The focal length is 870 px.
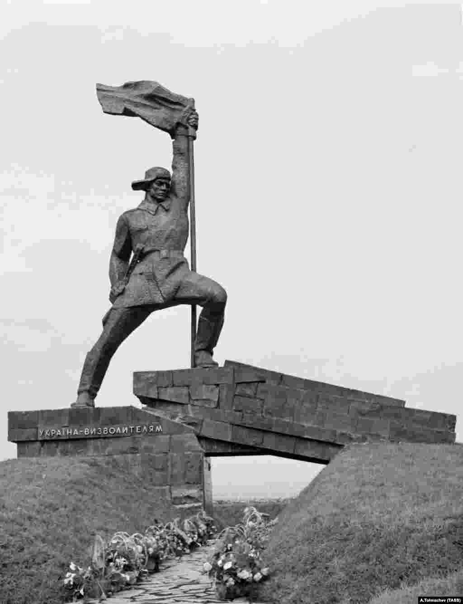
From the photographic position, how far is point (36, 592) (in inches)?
348

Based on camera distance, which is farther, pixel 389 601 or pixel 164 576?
pixel 164 576

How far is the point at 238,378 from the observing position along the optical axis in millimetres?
14445

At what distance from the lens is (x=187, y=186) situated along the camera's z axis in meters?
15.5

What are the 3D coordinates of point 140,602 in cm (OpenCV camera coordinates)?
(-88, 290, 838)

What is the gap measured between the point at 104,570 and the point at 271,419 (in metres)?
5.45

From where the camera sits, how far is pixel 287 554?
859 cm

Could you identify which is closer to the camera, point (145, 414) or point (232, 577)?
point (232, 577)

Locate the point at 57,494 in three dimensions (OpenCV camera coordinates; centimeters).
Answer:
(-230, 254, 1152)

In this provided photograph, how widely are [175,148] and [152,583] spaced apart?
845 centimetres

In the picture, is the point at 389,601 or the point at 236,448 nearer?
the point at 389,601

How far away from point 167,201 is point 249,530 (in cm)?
738

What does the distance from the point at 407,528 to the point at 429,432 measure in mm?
6195

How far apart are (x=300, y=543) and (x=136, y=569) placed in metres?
2.07

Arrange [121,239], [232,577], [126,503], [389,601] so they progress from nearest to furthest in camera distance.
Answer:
[389,601] → [232,577] → [126,503] → [121,239]

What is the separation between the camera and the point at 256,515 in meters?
11.1

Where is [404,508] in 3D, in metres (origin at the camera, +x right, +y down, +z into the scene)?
(1.76, 2.09, 8.84)

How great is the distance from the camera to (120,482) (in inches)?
527

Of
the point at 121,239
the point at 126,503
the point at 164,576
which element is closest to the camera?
the point at 164,576

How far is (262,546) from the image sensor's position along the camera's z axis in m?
9.07

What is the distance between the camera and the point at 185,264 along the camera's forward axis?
15094 millimetres

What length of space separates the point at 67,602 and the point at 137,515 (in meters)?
3.69

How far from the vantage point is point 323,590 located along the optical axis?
7777 mm
